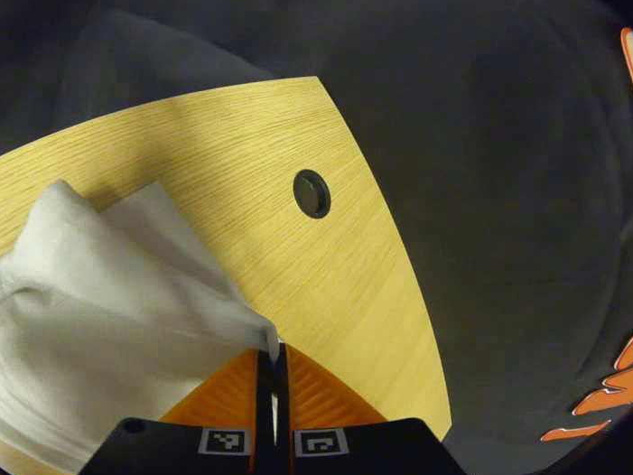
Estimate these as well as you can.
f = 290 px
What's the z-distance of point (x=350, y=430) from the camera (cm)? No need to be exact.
Estimated at 7 cm.
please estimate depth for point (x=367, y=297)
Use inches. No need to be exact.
It's 14 in away.
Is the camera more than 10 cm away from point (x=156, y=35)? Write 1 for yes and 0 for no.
1
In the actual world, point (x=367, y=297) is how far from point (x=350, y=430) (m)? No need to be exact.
They're about 0.28 m apart.
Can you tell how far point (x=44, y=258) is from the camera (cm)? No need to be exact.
Somewhere near 11 cm.
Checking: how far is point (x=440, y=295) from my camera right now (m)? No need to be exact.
I'd say 0.41 m.
